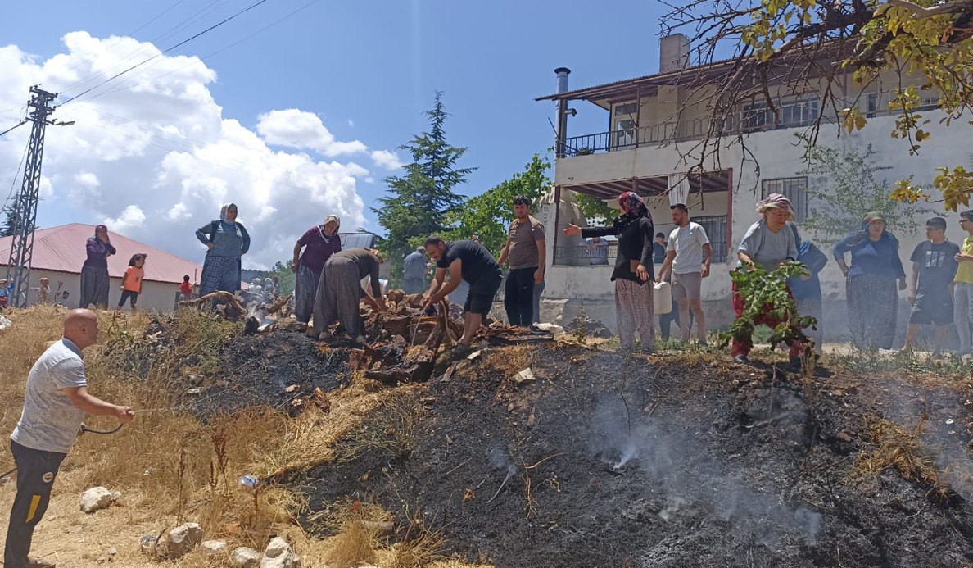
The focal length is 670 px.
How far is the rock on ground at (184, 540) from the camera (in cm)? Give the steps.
Endpoints: (165, 547), (202, 530)
Physical size ≈ 25.7 cm
Size in pixels = √((202 − 165)² + (547 − 530)²) = 41 px
Depth = focal length × physical size / size in pixels = 670 × 25.7 / 41 = 420.0 cm
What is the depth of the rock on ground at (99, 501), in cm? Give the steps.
Endpoints: (79, 506), (114, 493)
Physical size ≈ 27.8 cm
Size in pixels = √((114 − 79)² + (506 − 493)²) = 37 px
Depth = focal length × physical size / size in pixels = 670 × 27.8 / 37 = 503.4 cm
